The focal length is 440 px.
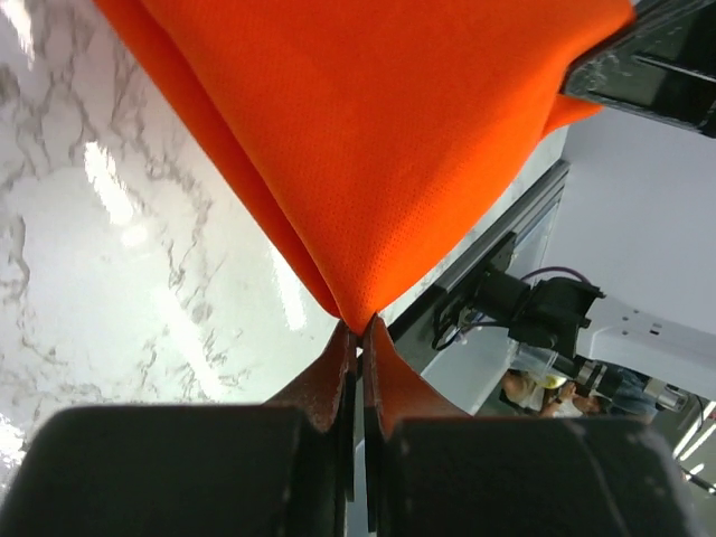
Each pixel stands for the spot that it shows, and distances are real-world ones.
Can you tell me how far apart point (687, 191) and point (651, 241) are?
98 mm

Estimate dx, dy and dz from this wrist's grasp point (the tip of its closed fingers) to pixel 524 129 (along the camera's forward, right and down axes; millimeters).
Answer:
(27, 66, -76)

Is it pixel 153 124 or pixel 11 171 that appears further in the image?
pixel 153 124

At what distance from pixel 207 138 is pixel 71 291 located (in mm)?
95

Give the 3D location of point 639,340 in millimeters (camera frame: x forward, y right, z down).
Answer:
(455, 287, 74)

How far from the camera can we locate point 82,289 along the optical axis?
7.22 inches

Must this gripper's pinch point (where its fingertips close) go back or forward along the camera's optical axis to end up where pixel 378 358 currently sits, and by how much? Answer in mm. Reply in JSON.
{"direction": "back", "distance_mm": 47}

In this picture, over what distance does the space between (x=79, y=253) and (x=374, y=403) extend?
157 millimetres

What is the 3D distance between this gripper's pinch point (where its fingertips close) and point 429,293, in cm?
35.6

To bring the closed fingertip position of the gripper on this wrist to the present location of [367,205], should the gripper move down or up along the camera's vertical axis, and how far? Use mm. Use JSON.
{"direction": "up", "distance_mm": 39}

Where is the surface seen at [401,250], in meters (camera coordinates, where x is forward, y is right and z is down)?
(0.143, 0.012, -0.007)

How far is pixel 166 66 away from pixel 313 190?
2.53 inches

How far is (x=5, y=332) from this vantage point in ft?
0.548

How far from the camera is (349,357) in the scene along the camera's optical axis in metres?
0.104

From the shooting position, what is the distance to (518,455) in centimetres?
3.1

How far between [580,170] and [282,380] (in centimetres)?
63.2

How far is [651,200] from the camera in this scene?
2.231ft

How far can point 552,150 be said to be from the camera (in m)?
0.625

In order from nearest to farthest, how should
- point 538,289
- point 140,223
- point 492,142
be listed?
point 492,142, point 140,223, point 538,289

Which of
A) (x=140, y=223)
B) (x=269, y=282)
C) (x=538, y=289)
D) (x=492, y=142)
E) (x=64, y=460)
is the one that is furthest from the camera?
(x=538, y=289)

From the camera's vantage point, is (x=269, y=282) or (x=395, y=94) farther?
(x=269, y=282)

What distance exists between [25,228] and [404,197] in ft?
0.450

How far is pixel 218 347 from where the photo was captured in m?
0.263

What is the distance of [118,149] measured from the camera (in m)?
0.170

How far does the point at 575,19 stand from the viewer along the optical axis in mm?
170

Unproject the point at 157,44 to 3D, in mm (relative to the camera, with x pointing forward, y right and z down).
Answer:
(140, -67, -73)

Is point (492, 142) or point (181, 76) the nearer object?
point (181, 76)
